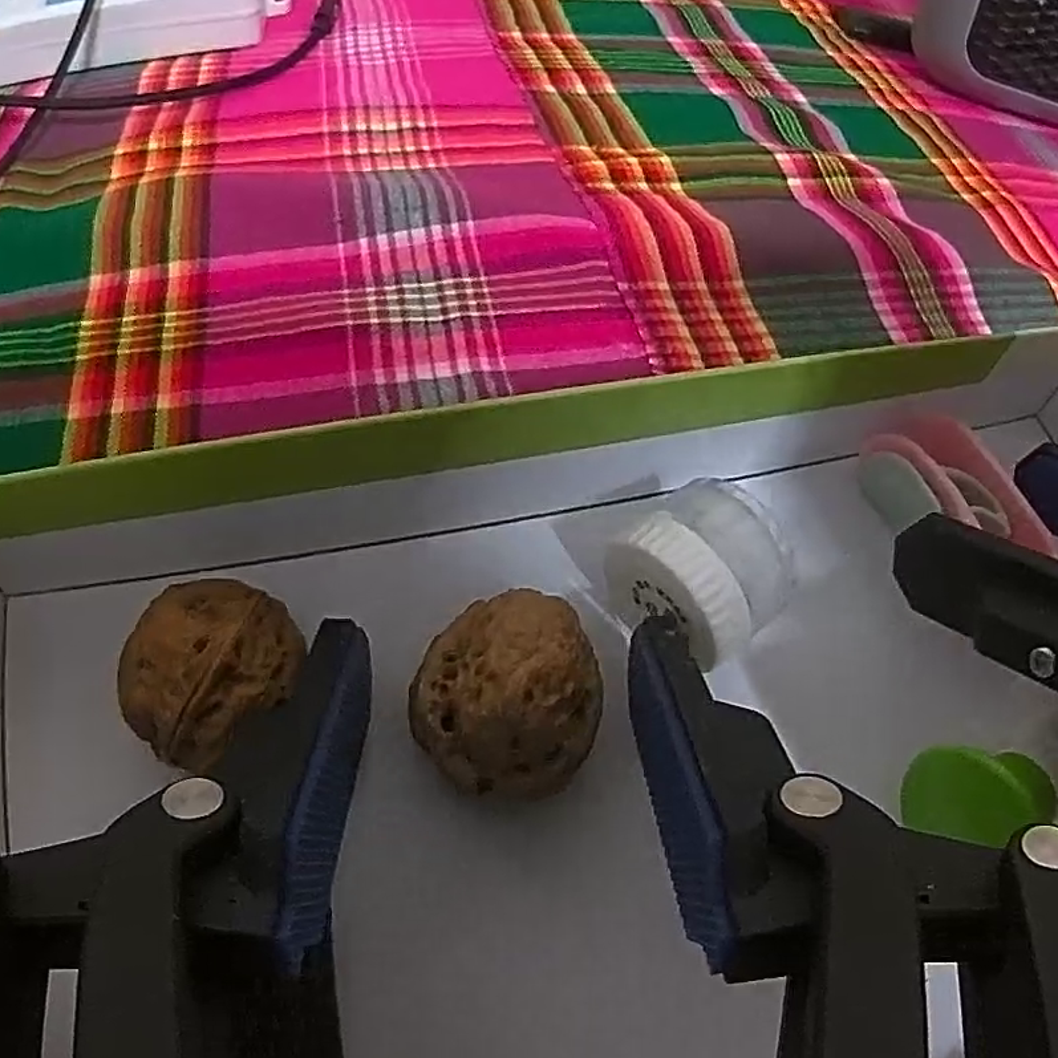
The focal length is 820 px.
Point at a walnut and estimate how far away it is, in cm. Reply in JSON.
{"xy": [509, 689], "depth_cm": 10.2}
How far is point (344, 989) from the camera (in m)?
0.098
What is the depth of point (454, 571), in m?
0.139
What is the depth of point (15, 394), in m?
0.154
